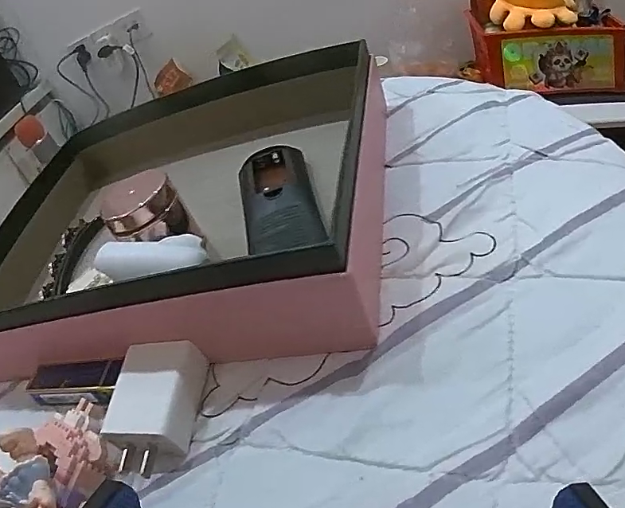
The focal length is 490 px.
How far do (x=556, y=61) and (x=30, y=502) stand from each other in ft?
3.540

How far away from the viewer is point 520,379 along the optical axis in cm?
17.0

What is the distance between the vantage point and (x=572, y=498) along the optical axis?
86 mm

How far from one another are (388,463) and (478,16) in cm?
107.5

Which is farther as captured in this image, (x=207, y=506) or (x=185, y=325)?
(x=185, y=325)

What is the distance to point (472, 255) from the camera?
8.92 inches

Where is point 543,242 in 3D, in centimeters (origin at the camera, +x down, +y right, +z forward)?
(-0.9, 11.0, 21.8)

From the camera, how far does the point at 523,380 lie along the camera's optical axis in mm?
170

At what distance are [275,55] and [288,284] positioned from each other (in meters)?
1.126

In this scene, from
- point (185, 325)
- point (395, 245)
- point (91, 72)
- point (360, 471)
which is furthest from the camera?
point (91, 72)

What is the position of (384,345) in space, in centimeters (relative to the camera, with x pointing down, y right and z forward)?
(3.9, 3.0, 20.5)

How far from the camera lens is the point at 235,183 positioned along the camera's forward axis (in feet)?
1.136

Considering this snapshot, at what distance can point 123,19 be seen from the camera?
3.686ft

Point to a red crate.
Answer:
(552, 50)

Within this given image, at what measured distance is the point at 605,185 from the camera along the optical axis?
9.29 inches

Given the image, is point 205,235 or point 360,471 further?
point 205,235

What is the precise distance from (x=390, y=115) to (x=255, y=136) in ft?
0.355

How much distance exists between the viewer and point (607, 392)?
0.153 m
